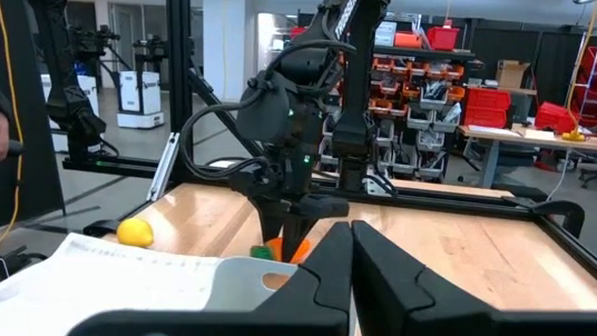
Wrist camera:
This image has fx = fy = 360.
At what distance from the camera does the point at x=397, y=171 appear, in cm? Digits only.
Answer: 225.7
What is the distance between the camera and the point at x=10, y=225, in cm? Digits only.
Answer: 206.7
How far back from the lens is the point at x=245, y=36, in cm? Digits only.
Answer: 481.4
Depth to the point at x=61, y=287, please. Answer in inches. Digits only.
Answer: 15.3
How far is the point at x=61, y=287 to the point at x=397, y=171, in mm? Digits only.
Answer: 2068
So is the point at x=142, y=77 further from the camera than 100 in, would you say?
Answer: yes
